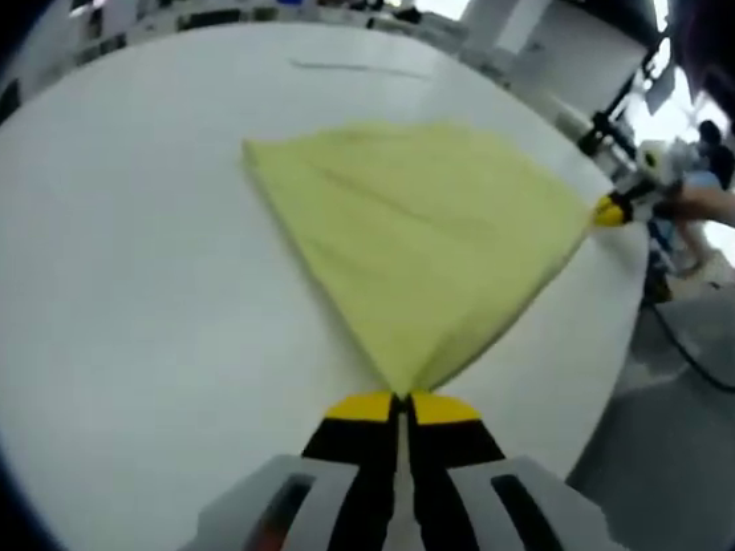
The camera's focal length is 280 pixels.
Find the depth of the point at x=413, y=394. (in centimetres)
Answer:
It's roughly 10.4 centimetres from the lens.
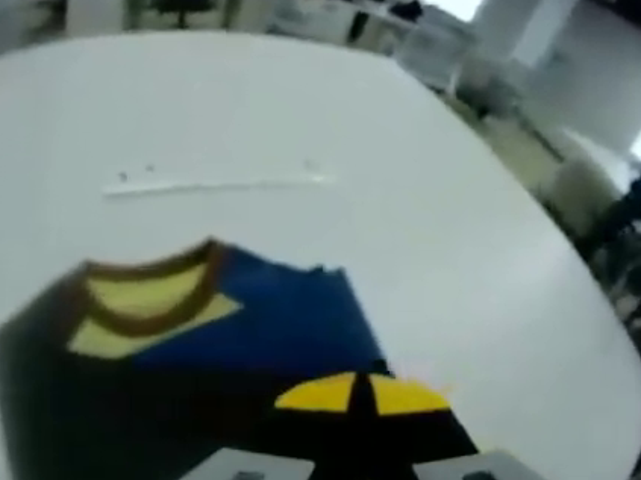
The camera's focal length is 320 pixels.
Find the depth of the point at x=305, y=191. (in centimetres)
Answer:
It's roughly 37.3 centimetres from the lens.
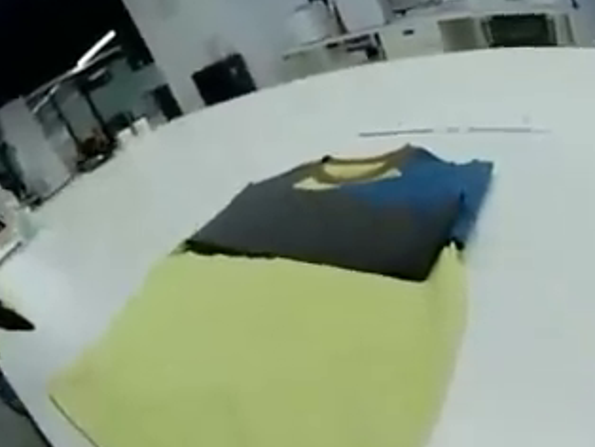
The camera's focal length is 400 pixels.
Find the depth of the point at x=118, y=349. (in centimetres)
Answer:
It's roughly 36.3 centimetres from the lens.
